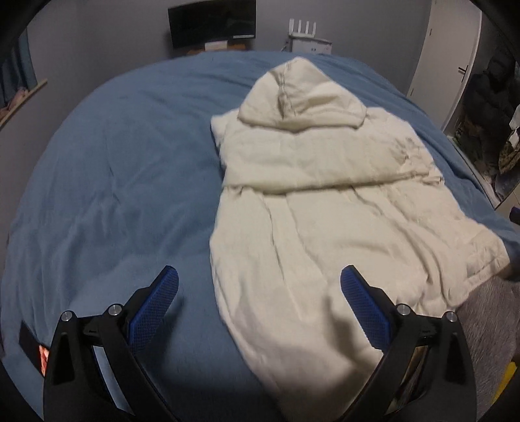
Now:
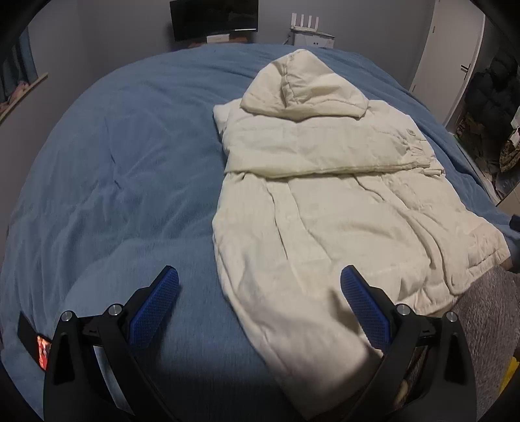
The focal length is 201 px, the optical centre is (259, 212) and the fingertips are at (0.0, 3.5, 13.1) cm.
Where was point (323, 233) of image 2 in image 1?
[320, 251]
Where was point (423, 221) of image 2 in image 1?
[421, 234]
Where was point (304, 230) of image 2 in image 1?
[301, 248]
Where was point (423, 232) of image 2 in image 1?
[421, 246]
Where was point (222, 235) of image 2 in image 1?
[219, 257]
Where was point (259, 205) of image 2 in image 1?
[257, 222]
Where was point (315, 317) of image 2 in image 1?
[310, 341]
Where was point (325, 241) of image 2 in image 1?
[322, 259]
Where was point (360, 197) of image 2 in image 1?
[358, 211]
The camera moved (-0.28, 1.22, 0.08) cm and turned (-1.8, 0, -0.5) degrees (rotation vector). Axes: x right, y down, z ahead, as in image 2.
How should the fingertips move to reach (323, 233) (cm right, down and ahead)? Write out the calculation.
Same point in image 1: (320, 251)
Lens distortion: too large to triangulate
Depth by eye: about 18.4 cm
Right of the camera: about 6.1 cm
Down from the camera: about 2.0 cm
Offset = (right, down, depth) - fingertips = (6.1, 2.0, 18.4) - (0.0, 3.5, 13.1) = (6.1, -1.5, 5.3) cm
Between the fingers? no
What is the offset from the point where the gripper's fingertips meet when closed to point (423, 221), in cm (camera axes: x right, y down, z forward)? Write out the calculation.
Same point in image 1: (421, 234)
Lens distortion: too large to triangulate
Depth by eye: about 18.4 cm
Right of the camera: about 20.0 cm
Down from the camera: about 1.1 cm
Offset = (right, down, depth) - fingertips = (20.0, 1.1, 18.4) - (0.0, 3.5, 13.1) = (20.0, -2.4, 5.3) cm
Between the fingers? no
